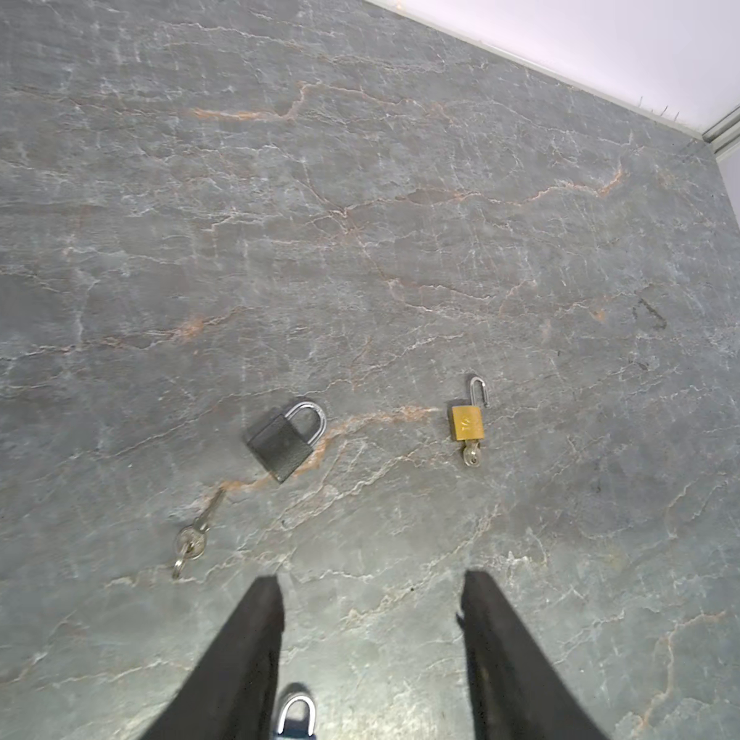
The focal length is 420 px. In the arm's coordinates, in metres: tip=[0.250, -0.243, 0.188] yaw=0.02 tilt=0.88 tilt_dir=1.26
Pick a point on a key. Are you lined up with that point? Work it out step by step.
Key: pixel (190, 538)
Where the gripper would land, going straight down: (252, 559)
Error right in the picture ≈ -0.036 m
Error up in the picture ≈ 0.012 m
Picture right, in the arm's axes = (cos(yaw), sin(yaw)) = (cos(0.02), sin(0.02)) = (1.000, 0.020)
Picture up, in the arm's axes = (-sin(yaw), cos(yaw)) = (-0.020, 1.000)
Move = error right * picture right + error up * picture up = -0.036 * (1.000, 0.020) + 0.012 * (-0.020, 1.000) = (-0.036, 0.011) m
New position = tip + move = (0.250, -0.243) + (-0.036, 0.011) = (0.214, -0.232) m
Distance to move = sqrt((-0.036)^2 + 0.011^2) = 0.038 m
Lined up (within 0.02 m)? 0.038 >= 0.02, so no
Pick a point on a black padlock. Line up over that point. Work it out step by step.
Black padlock: pixel (277, 445)
Where the gripper would land, going straight down: (252, 559)
Error right in the picture ≈ 0.008 m
Error up in the picture ≈ 0.061 m
Picture right, in the arm's axes = (cos(yaw), sin(yaw)) = (cos(0.02), sin(0.02)) = (1.000, 0.020)
Picture up, in the arm's axes = (-sin(yaw), cos(yaw)) = (-0.020, 1.000)
Move = error right * picture right + error up * picture up = 0.008 * (1.000, 0.020) + 0.061 * (-0.020, 1.000) = (0.007, 0.061) m
New position = tip + move = (0.250, -0.243) + (0.007, 0.061) = (0.257, -0.182) m
Distance to move = sqrt(0.007^2 + 0.061^2) = 0.061 m
Lined up before the move (within 0.02 m)? 0.061 >= 0.02, so no
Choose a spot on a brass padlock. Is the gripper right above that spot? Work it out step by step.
Brass padlock: pixel (465, 414)
Where the gripper would land, going straight down: (252, 559)
Error right in the picture ≈ 0.149 m
Error up in the picture ≈ 0.091 m
Picture right, in the arm's axes = (cos(yaw), sin(yaw)) = (cos(0.02), sin(0.02)) = (1.000, 0.020)
Picture up, in the arm's axes = (-sin(yaw), cos(yaw)) = (-0.020, 1.000)
Move = error right * picture right + error up * picture up = 0.149 * (1.000, 0.020) + 0.091 * (-0.020, 1.000) = (0.147, 0.094) m
New position = tip + move = (0.250, -0.243) + (0.147, 0.094) = (0.397, -0.149) m
Distance to move = sqrt(0.147^2 + 0.094^2) = 0.174 m
Lined up (within 0.02 m)? 0.174 >= 0.02, so no
